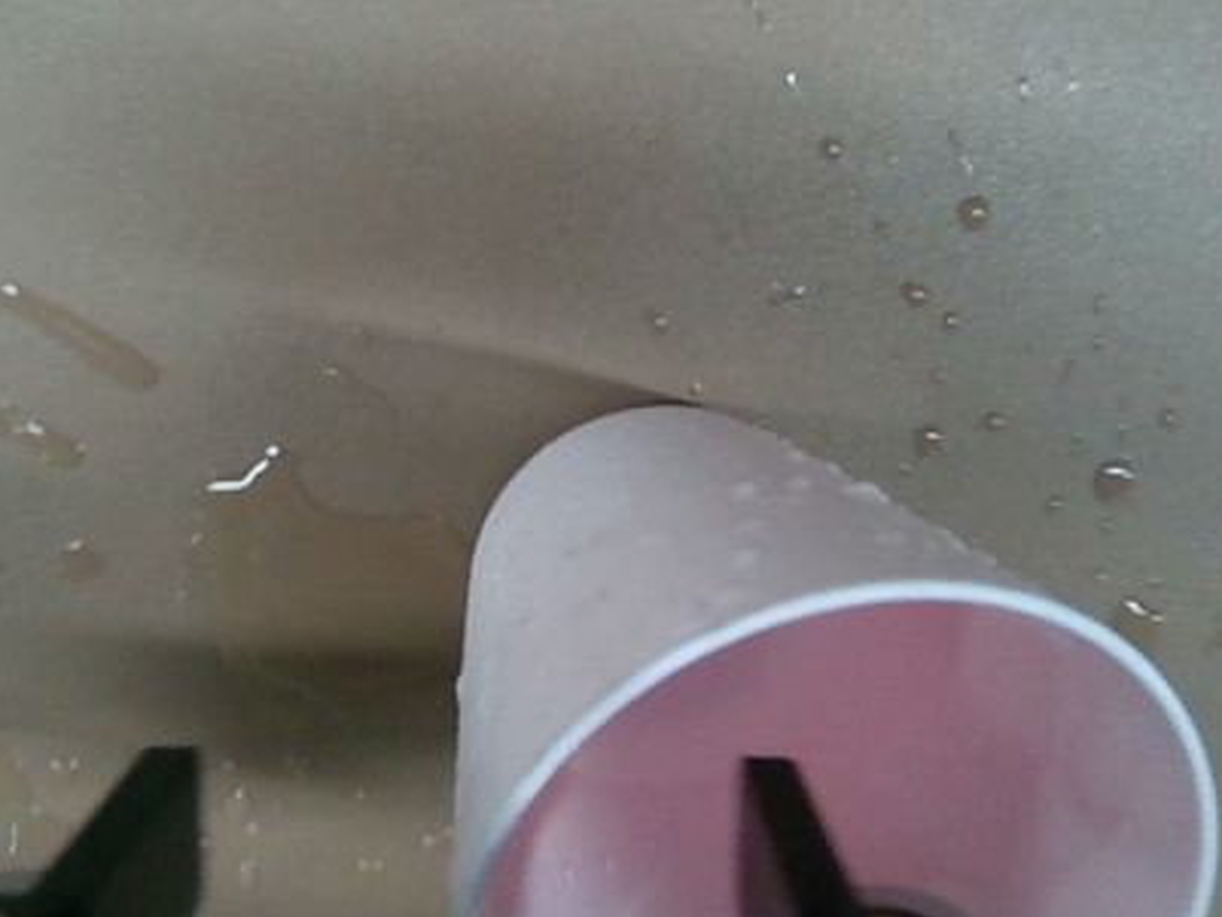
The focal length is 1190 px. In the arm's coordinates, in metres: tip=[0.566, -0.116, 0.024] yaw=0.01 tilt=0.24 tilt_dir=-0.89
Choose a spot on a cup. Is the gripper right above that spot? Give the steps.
Cup: at (690, 568)
Where the gripper would land: (468, 843)
Offset right in the picture: about 0.021 m
Offset up in the picture: about 0.057 m
Picture right, in the arm's axes = (cos(yaw), sin(yaw)) = (cos(0.01), sin(0.01)) = (1.000, 0.010)
Picture up, in the arm's axes = (-sin(yaw), cos(yaw)) = (-0.010, 1.000)
Move = offset right * picture right + offset up * picture up = 0.021 * (1.000, 0.010) + 0.057 * (-0.010, 1.000) = (0.020, 0.057) m
Goal = tip + move = (0.566, -0.116) + (0.020, 0.057) = (0.586, -0.059) m
Length of the move = sqrt(0.020^2 + 0.057^2) = 0.060 m
Lined up (within 0.02 m)? 0.060 >= 0.02, so no
